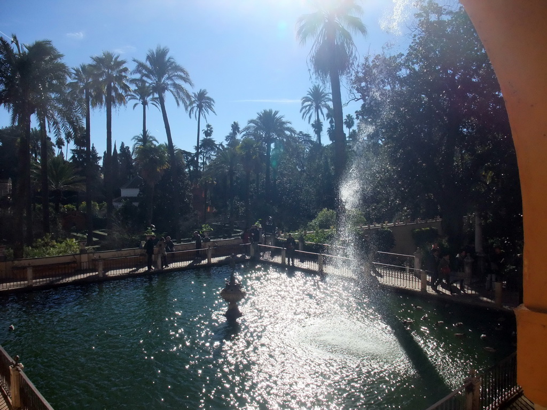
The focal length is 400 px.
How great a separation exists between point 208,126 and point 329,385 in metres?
75.8

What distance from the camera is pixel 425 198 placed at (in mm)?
19094

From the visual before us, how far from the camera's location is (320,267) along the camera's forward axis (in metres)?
18.5

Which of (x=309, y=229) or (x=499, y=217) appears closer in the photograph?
(x=499, y=217)

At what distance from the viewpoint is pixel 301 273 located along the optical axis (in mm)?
19172

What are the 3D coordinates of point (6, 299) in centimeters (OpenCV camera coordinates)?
(-1007, 355, 1488)

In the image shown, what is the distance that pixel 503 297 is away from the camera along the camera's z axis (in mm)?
13055

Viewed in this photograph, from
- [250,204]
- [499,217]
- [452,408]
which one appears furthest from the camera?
[250,204]

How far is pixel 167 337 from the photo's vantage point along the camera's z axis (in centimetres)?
1093

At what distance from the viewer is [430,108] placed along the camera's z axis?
16719mm

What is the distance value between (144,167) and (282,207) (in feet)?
59.8

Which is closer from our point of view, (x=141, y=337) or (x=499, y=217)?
(x=141, y=337)

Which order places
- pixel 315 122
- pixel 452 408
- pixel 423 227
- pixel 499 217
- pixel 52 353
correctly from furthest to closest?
pixel 315 122, pixel 423 227, pixel 499 217, pixel 52 353, pixel 452 408

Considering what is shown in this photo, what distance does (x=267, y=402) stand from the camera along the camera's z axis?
7547mm

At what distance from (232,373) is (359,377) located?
277 centimetres

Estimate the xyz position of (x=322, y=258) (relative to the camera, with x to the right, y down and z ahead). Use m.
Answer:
(2.29, 2.49, 18.53)

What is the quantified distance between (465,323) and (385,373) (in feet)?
14.5

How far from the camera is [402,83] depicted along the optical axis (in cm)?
1789

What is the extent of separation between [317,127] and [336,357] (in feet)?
172

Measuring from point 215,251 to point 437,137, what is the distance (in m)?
13.3

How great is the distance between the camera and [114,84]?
31047mm

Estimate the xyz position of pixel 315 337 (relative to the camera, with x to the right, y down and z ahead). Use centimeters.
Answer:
(115, 359, 1073)

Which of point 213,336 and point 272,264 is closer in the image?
point 213,336
